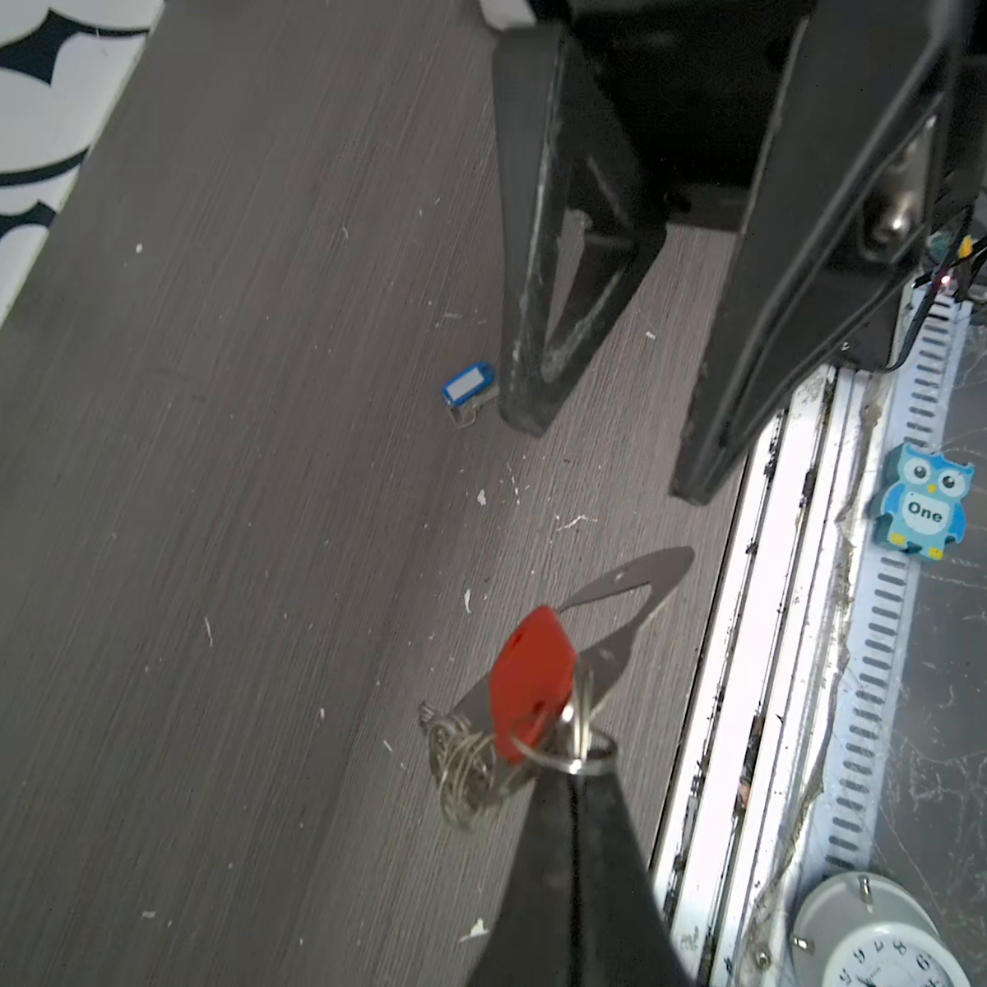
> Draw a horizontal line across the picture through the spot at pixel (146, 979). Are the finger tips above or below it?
Above.
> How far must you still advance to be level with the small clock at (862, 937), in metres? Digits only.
0.100
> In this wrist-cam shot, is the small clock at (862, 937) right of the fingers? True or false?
True.
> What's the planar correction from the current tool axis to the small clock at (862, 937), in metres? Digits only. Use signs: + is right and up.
(0.160, -0.261)
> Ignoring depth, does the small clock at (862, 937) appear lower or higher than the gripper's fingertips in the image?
Lower.
